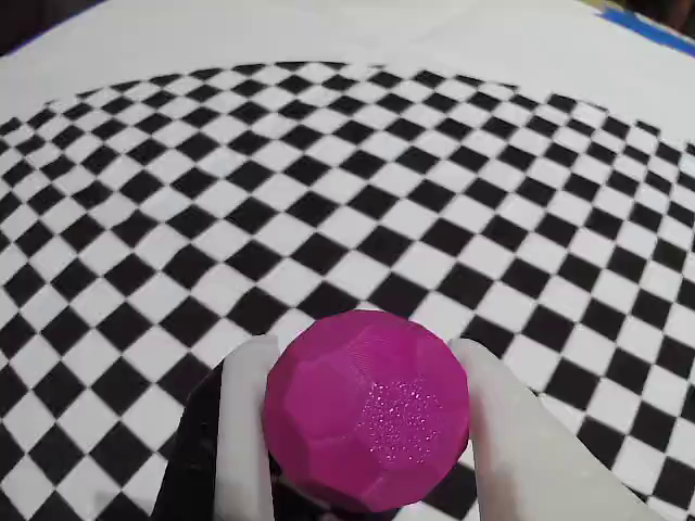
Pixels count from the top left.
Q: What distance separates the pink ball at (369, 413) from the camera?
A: approx. 8.9cm
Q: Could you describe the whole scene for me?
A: A magenta ball with a faceted surface sits between two pale gripper fingers in the foreground. Beneath and behind it is a black and white checkered pattern with a curved far edge. Beyond that is a plain white surface, with a bit of blue in the top right corner.
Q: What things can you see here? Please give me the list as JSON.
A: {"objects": ["magenta faceted ball", "white gripper fingers", "black and white checkered surface", "white surface", "blue strip"]}
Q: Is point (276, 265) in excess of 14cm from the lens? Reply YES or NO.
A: YES
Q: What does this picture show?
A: It shows a robot-style gripper with its pale fingers on either side of a magenta faceted ball, above a black and white checkered surface.
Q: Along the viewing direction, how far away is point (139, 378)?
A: approx. 20.4cm
